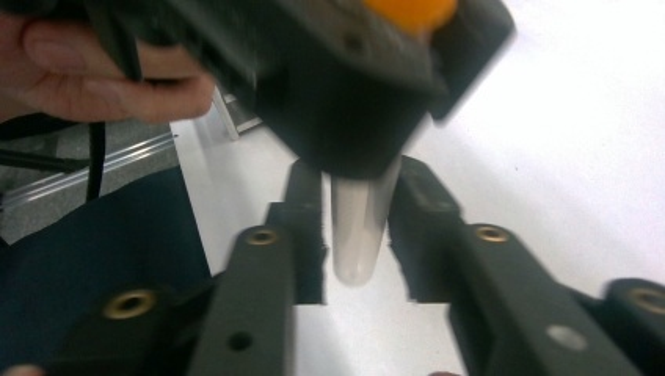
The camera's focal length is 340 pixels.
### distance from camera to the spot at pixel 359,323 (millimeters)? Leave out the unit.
183

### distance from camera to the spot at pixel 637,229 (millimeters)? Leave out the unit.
199

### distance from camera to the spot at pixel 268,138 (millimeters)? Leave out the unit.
274

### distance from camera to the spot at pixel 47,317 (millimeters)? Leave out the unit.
232

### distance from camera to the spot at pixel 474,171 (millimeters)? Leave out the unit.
235

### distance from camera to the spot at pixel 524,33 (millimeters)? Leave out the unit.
325

